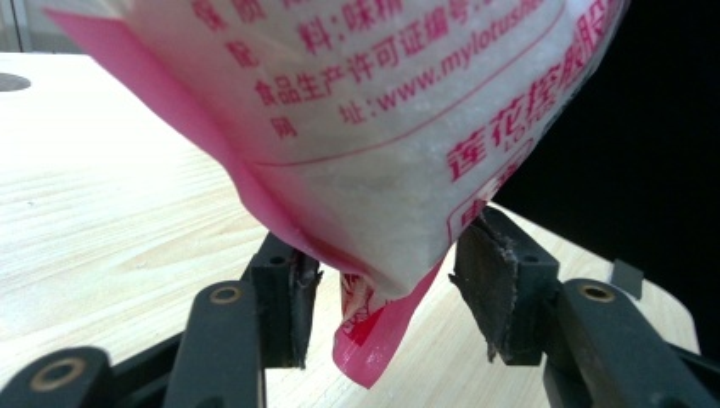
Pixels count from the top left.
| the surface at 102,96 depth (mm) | 322 |
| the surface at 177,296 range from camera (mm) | 165 |
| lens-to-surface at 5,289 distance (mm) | 149 |
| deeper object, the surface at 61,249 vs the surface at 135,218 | surface at 135,218 |
